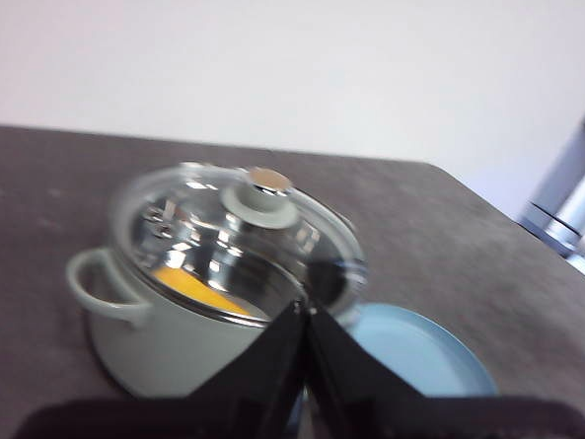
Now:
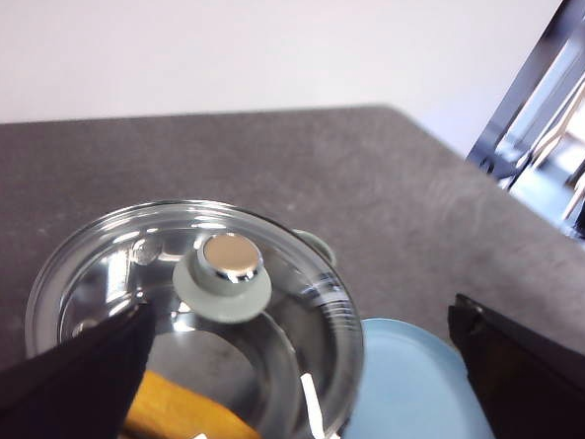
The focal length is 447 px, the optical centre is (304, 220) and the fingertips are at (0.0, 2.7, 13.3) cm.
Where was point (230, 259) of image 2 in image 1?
[267, 180]
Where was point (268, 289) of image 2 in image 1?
[293, 215]
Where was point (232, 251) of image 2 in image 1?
[269, 177]
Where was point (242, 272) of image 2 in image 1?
[274, 189]
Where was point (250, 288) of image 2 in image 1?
[278, 211]
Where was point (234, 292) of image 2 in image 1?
[267, 209]
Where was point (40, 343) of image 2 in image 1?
[121, 222]
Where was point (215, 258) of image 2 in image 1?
[257, 178]
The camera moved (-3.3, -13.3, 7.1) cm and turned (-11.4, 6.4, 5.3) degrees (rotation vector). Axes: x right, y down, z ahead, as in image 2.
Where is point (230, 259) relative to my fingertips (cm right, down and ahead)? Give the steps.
In image 1: (267, 180)
Lens distortion: small
Corrected for the turn = (267, 180) rotated by (11.4, -6.4, -5.3) degrees = (205, 92)
Parallax in y = 92 - 259 = -167 px
Pixels from centre = 92 - 220 = -128 px
Depth = (focal length * move down - pixels from centre * move ahead) / parallax = (447 * (-13.3) - (-128) * 7.1) / (-167) = (-5945.1 - (-908.8)) / (-167) = -5036.3 / (-167) = 30.2 cm
Right of the camera = (x - centre x) * depth / focal length = (230 - 304) * 30.2 / 447 = -5.0 cm
Down from the camera = (y - centre y) * depth / focal length = (259 - 220) * 30.2 / 447 = 2.6 cm
Offset = (right, down, depth) - fingertips = (-5.0, 2.6, 30.2) - (0.0, 2.7, 13.3) = (-5.0, -0.1, 16.9) cm
Would closing now pinch that exact spot? no
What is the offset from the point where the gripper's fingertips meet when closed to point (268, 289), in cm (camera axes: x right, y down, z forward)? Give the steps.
In image 1: (293, 215)
Lens distortion: small
Corrected for the turn = (293, 215) rotated by (11.4, -6.4, -5.3) degrees = (237, 128)
Parallax in y = 128 - 289 = -161 px
Pixels from centre = 128 - 220 = -92 px
Depth = (focal length * move down - pixels from centre * move ahead) / parallax = (447 * (-13.3) - (-92) * 7.1) / (-161) = (-5945.1 - (-653.2)) / (-161) = -5291.9 / (-161) = 32.9 cm
Right of the camera = (x - centre x) * depth / focal length = (268 - 304) * 32.9 / 447 = -2.6 cm
Down from the camera = (y - centre y) * depth / focal length = (289 - 220) * 32.9 / 447 = 5.1 cm
Offset = (right, down, depth) - fingertips = (-2.6, 5.1, 32.9) - (0.0, 2.7, 13.3) = (-2.6, 2.4, 19.6) cm
Would closing now pinch that exact spot? no
